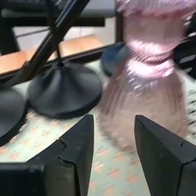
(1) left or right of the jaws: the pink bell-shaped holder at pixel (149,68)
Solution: right
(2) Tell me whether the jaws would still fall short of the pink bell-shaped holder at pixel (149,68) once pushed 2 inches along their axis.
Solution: no
